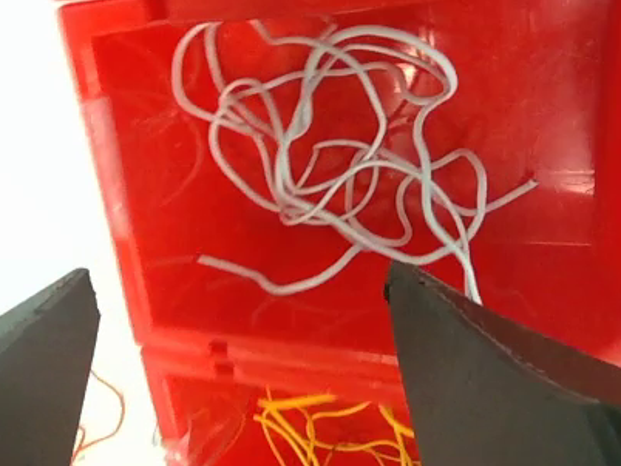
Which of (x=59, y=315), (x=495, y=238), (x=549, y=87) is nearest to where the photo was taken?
(x=59, y=315)

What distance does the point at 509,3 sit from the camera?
0.201 m

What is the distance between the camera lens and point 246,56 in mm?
231

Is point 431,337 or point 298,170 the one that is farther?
point 298,170

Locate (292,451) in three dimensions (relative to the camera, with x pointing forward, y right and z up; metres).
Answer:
(0.279, -0.009, -0.099)

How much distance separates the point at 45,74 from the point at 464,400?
0.249m

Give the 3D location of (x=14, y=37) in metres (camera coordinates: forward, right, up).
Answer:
(0.268, -0.140, 0.093)

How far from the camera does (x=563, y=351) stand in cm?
9.5

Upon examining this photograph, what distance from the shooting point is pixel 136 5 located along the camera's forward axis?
0.521 ft

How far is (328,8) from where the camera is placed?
5.74 inches

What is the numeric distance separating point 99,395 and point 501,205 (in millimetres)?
259

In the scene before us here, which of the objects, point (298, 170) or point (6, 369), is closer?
point (6, 369)

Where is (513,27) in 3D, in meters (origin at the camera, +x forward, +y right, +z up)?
(0.203, 0.067, 0.068)

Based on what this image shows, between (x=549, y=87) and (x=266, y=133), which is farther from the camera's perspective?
(x=266, y=133)

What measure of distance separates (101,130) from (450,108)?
0.401 feet

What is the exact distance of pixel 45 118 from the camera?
283 millimetres

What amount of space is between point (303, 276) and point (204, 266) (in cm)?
3.8

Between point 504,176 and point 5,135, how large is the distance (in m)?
0.239

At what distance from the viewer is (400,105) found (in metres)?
0.223

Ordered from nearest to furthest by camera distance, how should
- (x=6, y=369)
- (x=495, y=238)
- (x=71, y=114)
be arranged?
(x=6, y=369), (x=495, y=238), (x=71, y=114)

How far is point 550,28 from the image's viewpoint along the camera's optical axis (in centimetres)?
20.0

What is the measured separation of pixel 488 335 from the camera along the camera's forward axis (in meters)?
0.100
